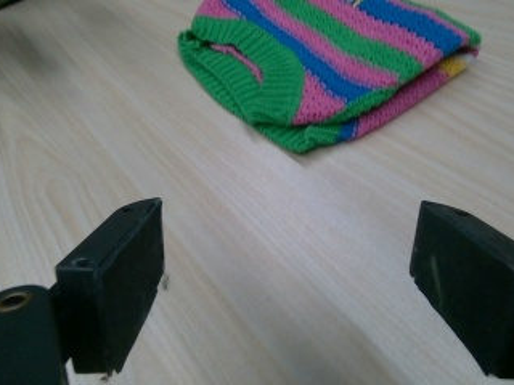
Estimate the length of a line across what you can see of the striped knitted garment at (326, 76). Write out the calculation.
True span ≈ 15.7 cm
Endpoints: (195, 76), (453, 76)
Span in pixels = 453 − 195 = 258 px
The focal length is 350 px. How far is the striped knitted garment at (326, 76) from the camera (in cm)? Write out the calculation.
Distance = focal length × true span ÷ span in pixels = 350 × 15.7 ÷ 258 = 21.3 cm
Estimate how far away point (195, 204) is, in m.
0.17
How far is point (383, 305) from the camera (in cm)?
13.6
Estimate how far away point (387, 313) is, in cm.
13.4
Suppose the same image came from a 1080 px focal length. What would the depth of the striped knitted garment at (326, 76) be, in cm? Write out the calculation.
Distance = focal length × true span ÷ span in pixels = 1080 × 15.7 ÷ 258 = 65.7 cm
